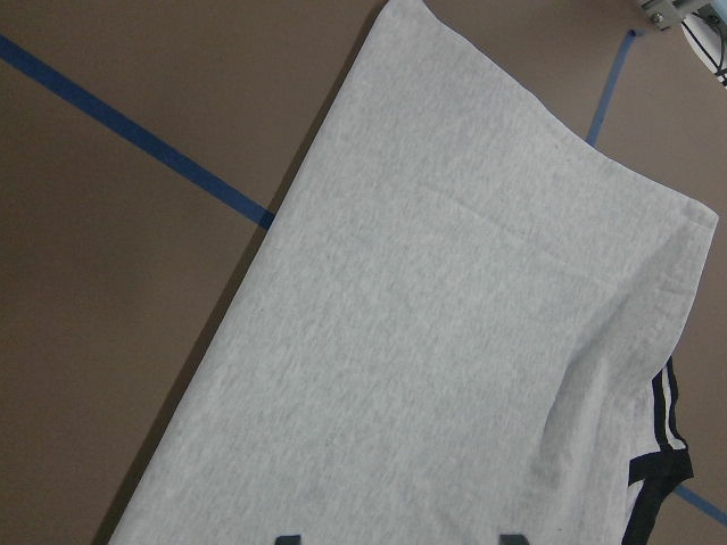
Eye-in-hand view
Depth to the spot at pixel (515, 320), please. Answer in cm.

36.9

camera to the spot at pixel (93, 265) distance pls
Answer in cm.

25.2

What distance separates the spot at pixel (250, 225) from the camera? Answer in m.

0.290

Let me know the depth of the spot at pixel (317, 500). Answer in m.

0.288

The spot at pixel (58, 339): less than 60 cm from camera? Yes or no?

yes

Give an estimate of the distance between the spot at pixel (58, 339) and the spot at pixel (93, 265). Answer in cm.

3.7

